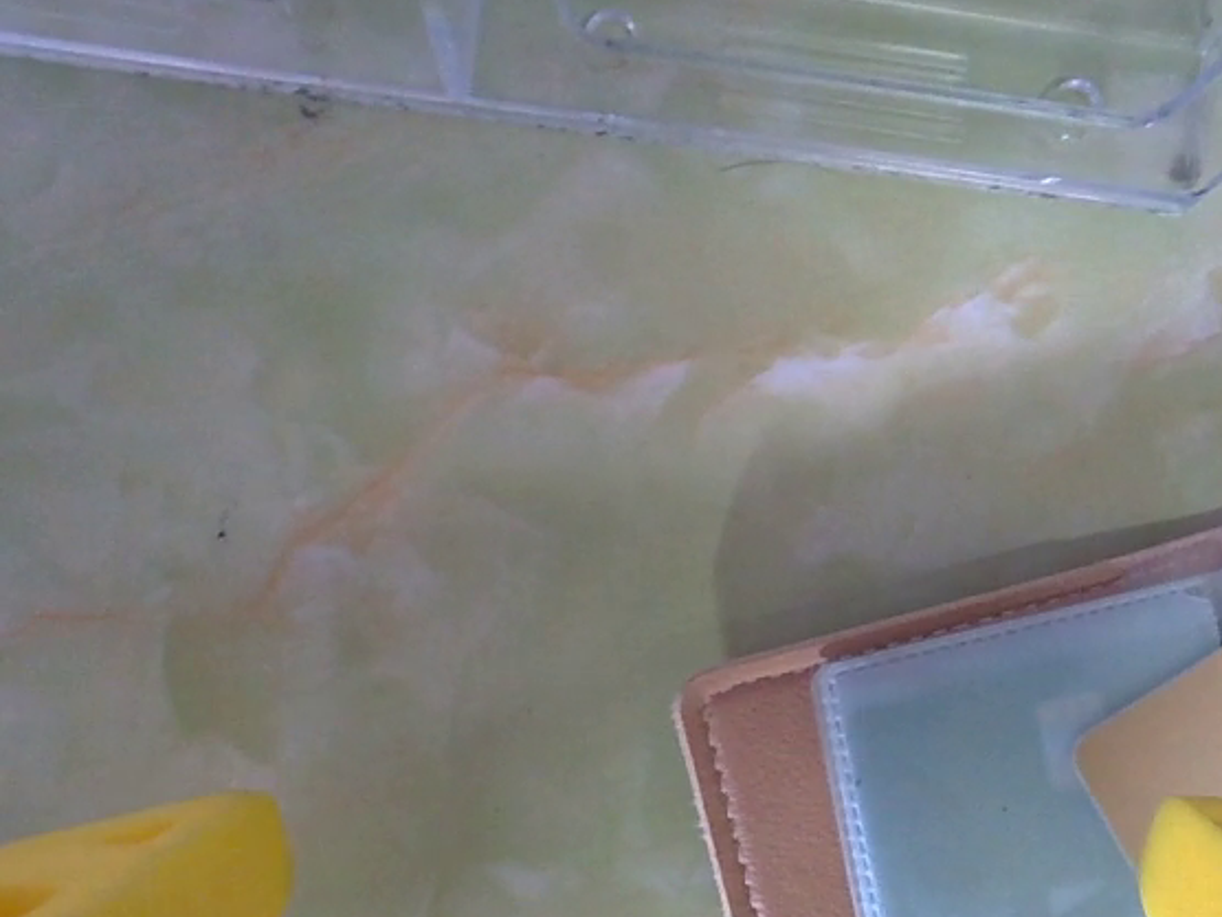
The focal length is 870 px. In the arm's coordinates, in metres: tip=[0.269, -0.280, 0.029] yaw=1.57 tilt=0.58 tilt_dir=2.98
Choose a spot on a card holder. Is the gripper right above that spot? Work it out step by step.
Card holder: at (761, 867)
Spot straight below the gripper: (702, 754)
Gap right in the picture ≈ 0.008 m
Gap up in the picture ≈ -0.015 m
Picture right, in the arm's axes = (cos(yaw), sin(yaw)) = (cos(1.57), sin(1.57)) = (0.001, 1.000)
Picture up, in the arm's axes = (-sin(yaw), cos(yaw)) = (-1.000, 0.001)
Move = gap right · picture right + gap up · picture up = 0.008 · (0.001, 1.000) + (-0.015) · (-1.000, 0.001) = (0.015, 0.008) m
Target = tip + move = (0.269, -0.280) + (0.015, 0.008) = (0.284, -0.272) m
Distance to move = √(0.015² + 0.008²) = 0.017 m
Lined up (within 0.02 m)? 0.017 < 0.02, so yes
